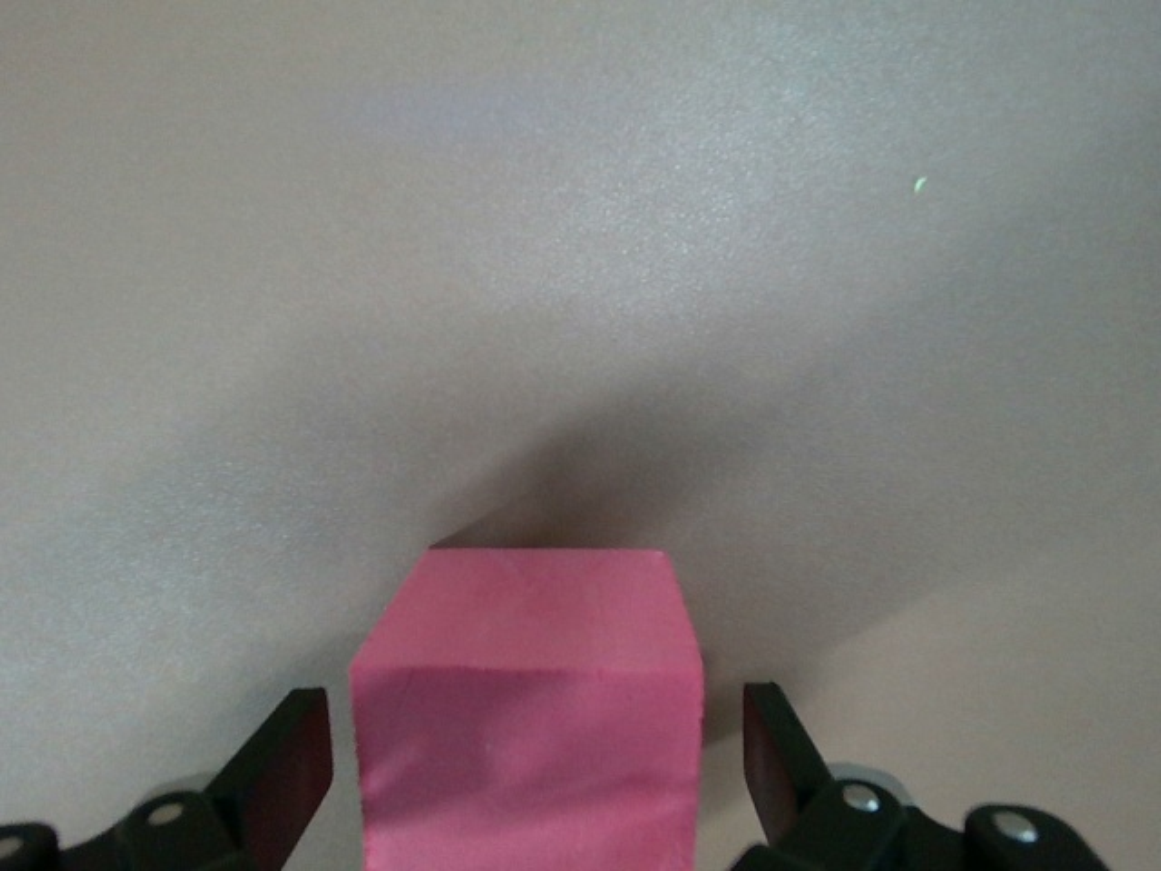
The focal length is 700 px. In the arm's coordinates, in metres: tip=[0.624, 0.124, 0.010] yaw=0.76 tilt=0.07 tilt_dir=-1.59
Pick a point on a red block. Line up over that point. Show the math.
Red block: pixel (525, 699)
Where the gripper would land: (538, 693)
Offset right in the image ≈ 0.003 m
Offset up in the image ≈ 0.023 m
Image right, in the arm's axes = (cos(yaw), sin(yaw)) = (cos(0.76), sin(0.76)) = (0.725, 0.689)
Image up, in the arm's axes = (-sin(yaw), cos(yaw)) = (-0.689, 0.725)
Move = offset right * image right + offset up * image up = 0.003 * (0.725, 0.689) + 0.023 * (-0.689, 0.725) = (-0.014, 0.019) m
Target = tip + move = (0.624, 0.124) + (-0.014, 0.019) = (0.610, 0.143) m
Length of the move = sqrt((-0.014)^2 + 0.019^2) = 0.024 m
Lined up before moving (within 0.02 m)? 0.024 >= 0.02, so no
